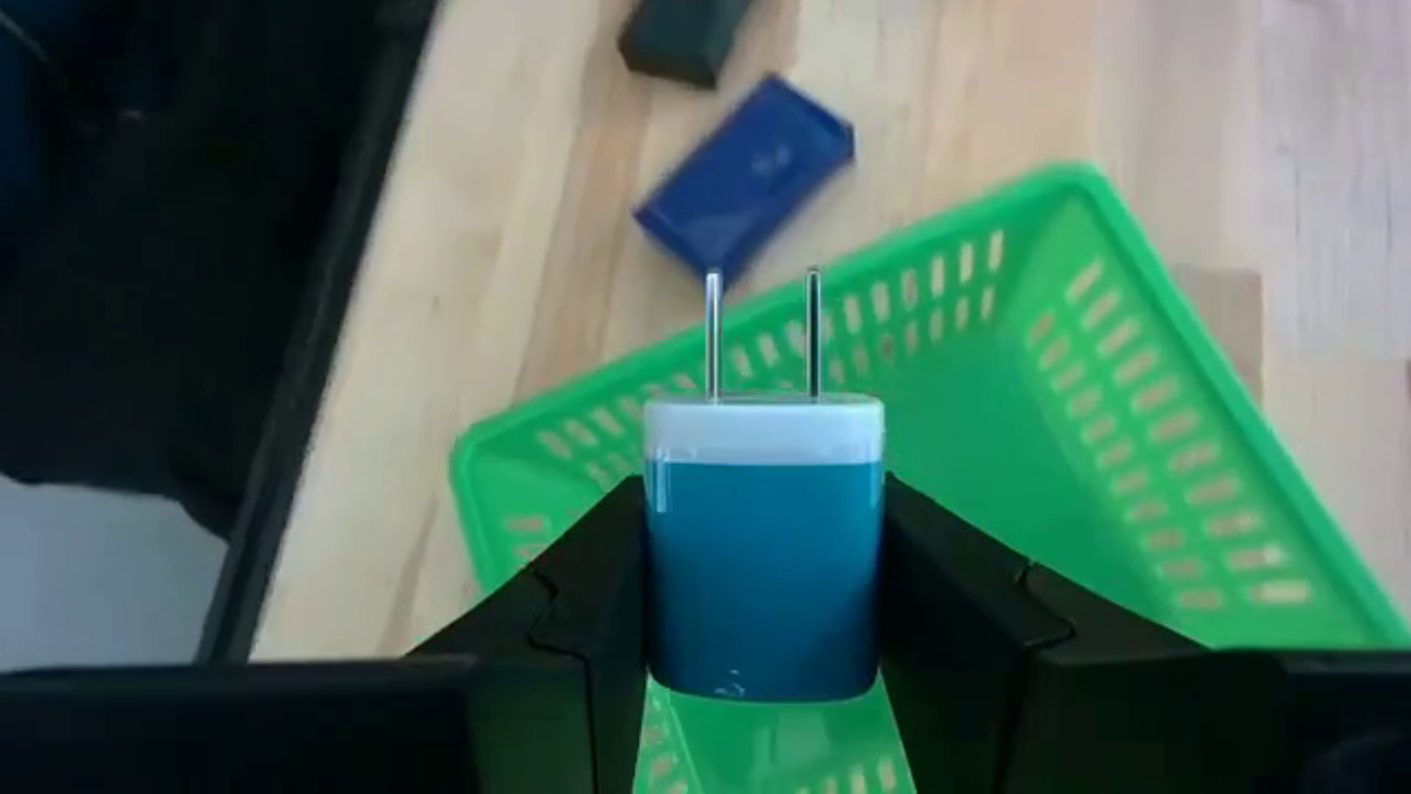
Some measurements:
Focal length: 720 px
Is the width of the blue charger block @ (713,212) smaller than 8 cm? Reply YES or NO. YES.
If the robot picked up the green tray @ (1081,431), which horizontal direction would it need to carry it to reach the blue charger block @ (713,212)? Left.
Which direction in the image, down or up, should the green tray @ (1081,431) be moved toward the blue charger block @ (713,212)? Up.
